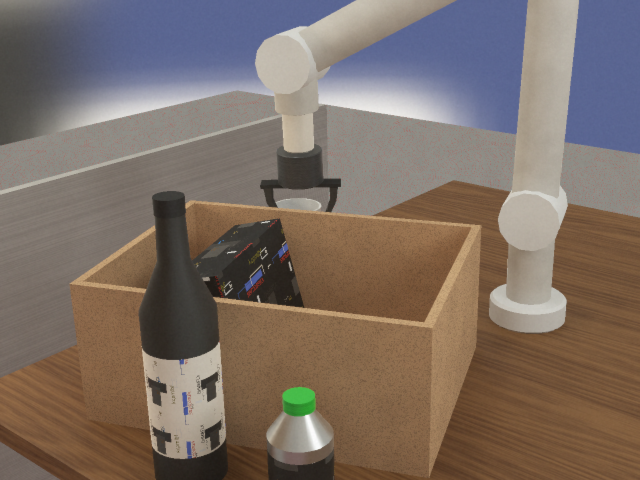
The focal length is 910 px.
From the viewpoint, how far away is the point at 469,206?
1.73 m

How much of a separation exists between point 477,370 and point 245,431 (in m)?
0.32

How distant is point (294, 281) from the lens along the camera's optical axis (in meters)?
1.18

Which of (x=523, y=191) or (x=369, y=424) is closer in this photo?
(x=369, y=424)

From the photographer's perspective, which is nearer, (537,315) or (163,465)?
(163,465)

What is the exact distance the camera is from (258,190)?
6.430ft

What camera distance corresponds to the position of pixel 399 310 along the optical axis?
3.930 ft

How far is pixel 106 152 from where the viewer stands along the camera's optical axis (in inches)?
223.40

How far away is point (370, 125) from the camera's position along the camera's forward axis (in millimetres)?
6190

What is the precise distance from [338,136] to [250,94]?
157.5 cm

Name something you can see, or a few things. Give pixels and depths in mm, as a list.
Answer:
- bottle (181, 356): 859 mm

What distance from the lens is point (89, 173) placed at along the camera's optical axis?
161.0 centimetres

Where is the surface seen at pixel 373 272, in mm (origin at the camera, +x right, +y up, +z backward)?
(70, -43, -1191)

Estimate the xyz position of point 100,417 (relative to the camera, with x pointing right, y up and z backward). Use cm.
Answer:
(-25.1, -20.3, -103.9)

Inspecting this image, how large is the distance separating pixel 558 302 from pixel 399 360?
0.42 meters

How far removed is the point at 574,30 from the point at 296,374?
54.6cm

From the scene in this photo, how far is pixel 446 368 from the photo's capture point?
0.97 metres

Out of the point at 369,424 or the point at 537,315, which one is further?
the point at 537,315
